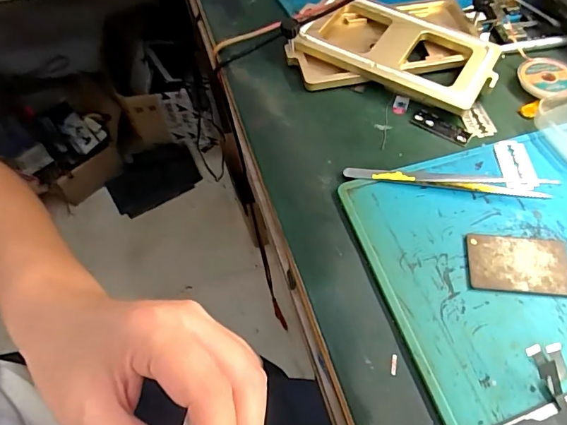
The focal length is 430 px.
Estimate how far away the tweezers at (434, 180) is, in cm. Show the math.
Opposite edges: (343, 171), (546, 193)
Actual span parallel to the image plane ~ 13.4 cm
Span in pixels = sqrt((546 - 343)**2 + (193 - 171)**2) = 204 px
Depth = focal length * actual span / span in pixels = 430 * 13.4 / 204 = 28.2 cm
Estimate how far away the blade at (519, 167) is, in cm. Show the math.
Opposite edges: (505, 140), (526, 189)
Actual span parallel to the image plane ~ 3.7 cm
Span in pixels = sqrt((526 - 505)**2 + (189 - 140)**2) = 53 px
Depth = focal length * actual span / span in pixels = 430 * 3.7 / 53 = 30.0 cm
